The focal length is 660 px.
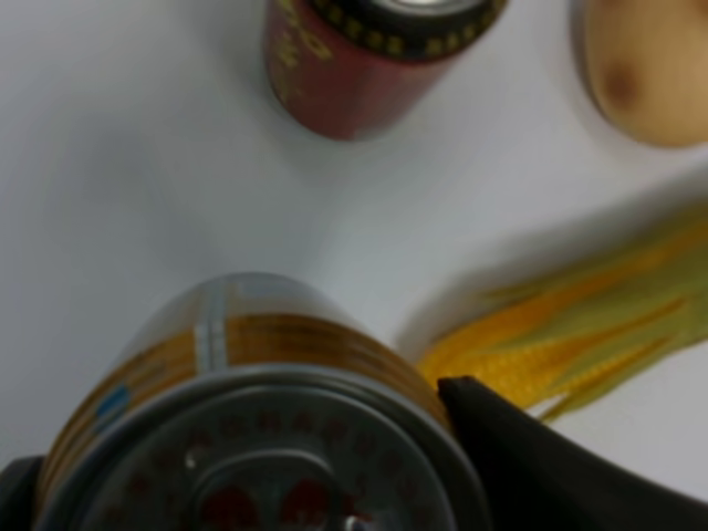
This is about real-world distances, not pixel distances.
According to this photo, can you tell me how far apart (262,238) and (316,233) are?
0.02 m

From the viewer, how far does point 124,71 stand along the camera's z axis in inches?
9.29

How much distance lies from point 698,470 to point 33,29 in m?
0.28

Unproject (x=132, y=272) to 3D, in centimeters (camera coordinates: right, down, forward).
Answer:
(-7.4, 0.1, 22.8)

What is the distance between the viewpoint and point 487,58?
242 mm

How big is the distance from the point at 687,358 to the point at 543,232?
0.07 metres

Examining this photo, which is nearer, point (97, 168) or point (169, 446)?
point (169, 446)

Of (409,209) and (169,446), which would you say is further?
(409,209)

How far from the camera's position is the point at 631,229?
24.2 cm

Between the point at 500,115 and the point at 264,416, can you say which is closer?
the point at 264,416

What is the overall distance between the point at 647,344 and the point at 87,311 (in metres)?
0.19

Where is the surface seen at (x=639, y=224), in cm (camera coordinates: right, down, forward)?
(10.4, -1.7, 24.3)

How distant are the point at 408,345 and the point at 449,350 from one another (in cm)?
1.5

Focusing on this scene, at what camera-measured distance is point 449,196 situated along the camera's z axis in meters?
0.24

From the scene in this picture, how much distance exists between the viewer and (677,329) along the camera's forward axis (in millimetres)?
232

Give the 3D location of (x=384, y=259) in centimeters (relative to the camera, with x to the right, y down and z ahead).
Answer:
(1.2, -0.4, 23.2)

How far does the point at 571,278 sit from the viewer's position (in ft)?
0.77

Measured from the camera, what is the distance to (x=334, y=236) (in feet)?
0.76

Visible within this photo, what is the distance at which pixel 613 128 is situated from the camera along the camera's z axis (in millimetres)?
244

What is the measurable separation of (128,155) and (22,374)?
8.1 cm

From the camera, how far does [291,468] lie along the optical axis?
0.291ft
